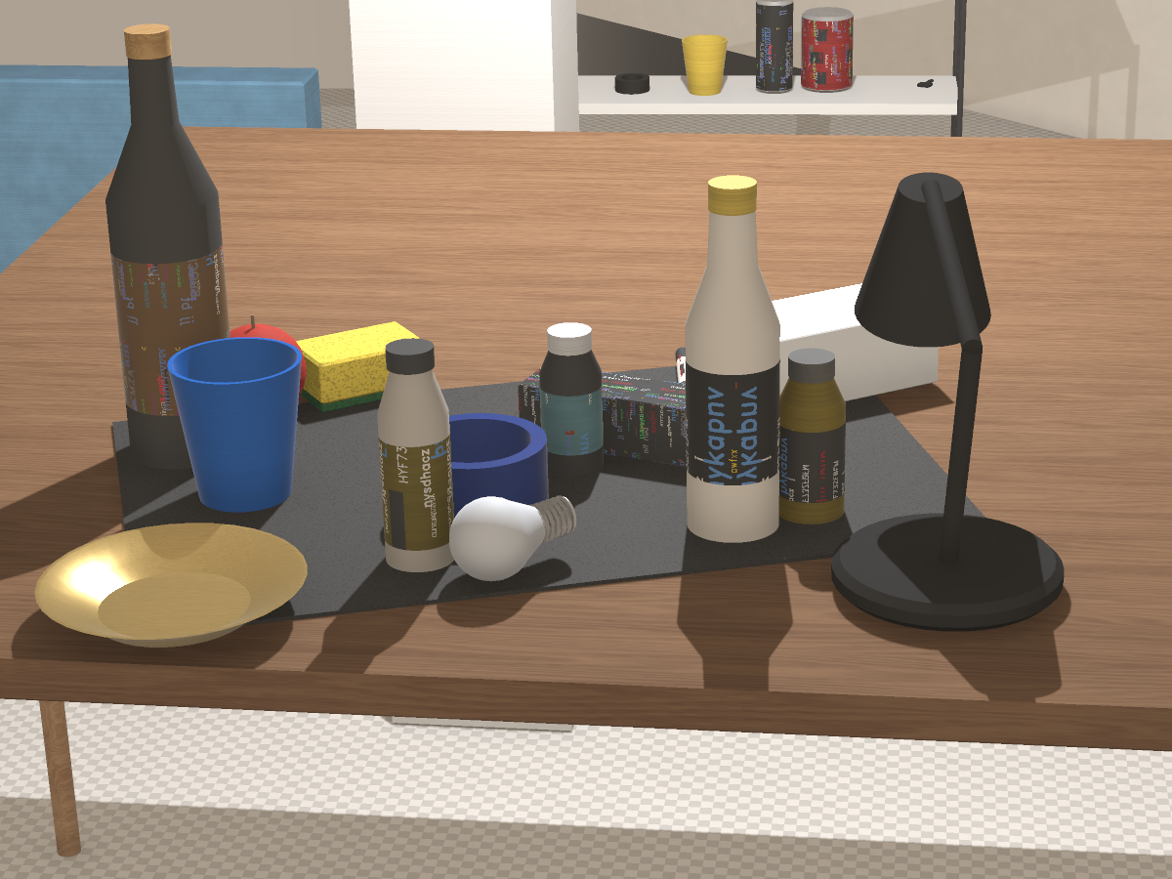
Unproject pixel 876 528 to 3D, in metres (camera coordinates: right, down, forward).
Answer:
(0.183, 0.056, 1.583)

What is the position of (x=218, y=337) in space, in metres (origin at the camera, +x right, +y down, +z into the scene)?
(-0.253, -0.070, 1.729)

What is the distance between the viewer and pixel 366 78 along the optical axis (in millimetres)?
2916

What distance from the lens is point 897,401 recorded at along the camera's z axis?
1838 millimetres

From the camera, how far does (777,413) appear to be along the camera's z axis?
1.599 metres

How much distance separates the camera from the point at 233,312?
2057 millimetres

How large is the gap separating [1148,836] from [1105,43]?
300.6cm

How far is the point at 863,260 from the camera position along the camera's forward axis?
214.2 cm

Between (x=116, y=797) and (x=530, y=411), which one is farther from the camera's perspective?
(x=116, y=797)

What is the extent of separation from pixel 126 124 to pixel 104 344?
160.7 cm

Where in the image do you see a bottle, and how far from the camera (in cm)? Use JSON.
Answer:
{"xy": [812, 439], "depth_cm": 161.3}

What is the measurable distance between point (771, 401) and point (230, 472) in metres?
0.362

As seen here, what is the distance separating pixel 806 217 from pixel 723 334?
72.0 centimetres

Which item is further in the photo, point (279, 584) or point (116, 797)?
point (116, 797)

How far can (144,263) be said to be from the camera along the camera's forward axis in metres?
1.690

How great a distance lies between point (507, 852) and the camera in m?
2.952

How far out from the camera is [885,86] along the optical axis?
3.647 m
